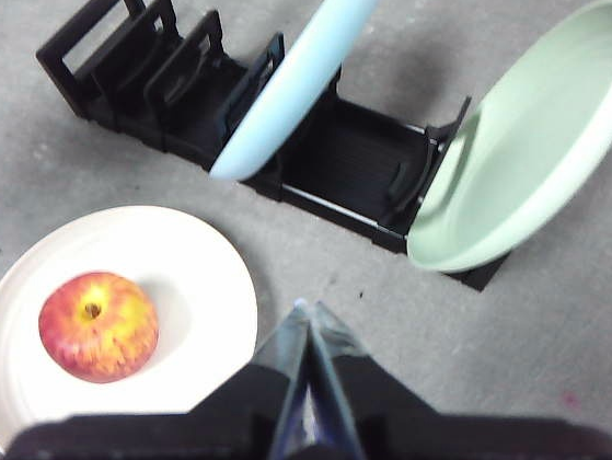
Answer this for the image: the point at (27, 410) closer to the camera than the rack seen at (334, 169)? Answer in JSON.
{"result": true}

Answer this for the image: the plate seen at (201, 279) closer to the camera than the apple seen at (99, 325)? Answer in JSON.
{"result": false}

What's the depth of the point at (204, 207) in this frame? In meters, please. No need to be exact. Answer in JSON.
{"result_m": 0.42}

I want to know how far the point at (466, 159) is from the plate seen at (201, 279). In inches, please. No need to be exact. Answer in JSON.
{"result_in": 9}

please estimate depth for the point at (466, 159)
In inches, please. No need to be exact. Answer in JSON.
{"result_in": 16}

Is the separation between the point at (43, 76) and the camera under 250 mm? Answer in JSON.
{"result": false}

